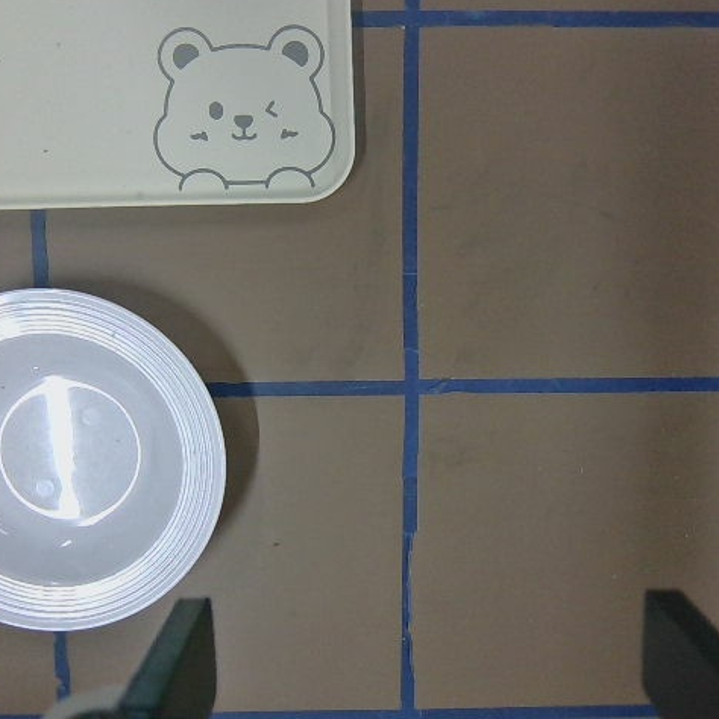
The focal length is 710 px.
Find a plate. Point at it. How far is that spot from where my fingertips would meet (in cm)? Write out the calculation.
Where the fingertips would meet: at (423, 609), depth ≈ 16.0 cm
Plate: at (53, 467), depth ≈ 47.4 cm
Ahead = object depth − fingertip depth = 47.4 − 16.0 = 31.4 cm
Right of the fingertips ≈ -22.5 cm
Down from the fingertips ≈ 1.8 cm
Distance = √(ahead² + right² + down²) = √(31.4² + (-22.5)² + 1.8²) = 38.7 cm
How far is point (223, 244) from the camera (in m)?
0.463
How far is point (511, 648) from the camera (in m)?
0.504
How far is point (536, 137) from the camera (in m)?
0.458
